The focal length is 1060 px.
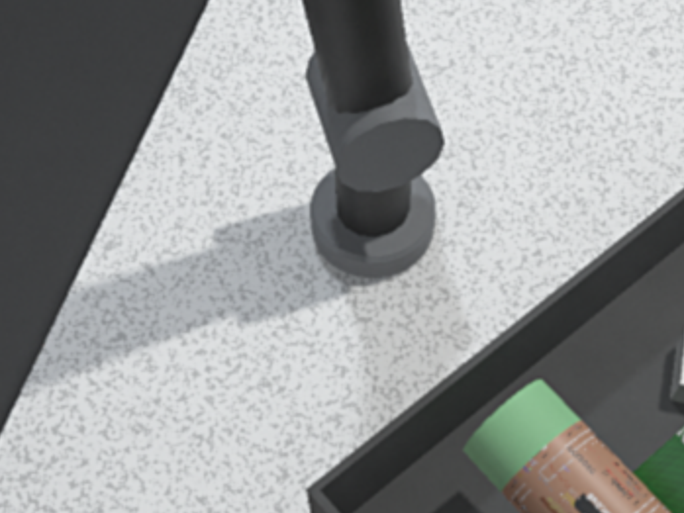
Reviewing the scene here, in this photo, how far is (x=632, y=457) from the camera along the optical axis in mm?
873

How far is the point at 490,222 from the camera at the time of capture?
3.278 feet

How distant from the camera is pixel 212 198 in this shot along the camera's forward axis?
102.0 cm

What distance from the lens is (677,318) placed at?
939 millimetres

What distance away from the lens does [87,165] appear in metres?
1.833

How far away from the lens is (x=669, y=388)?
35.60 inches
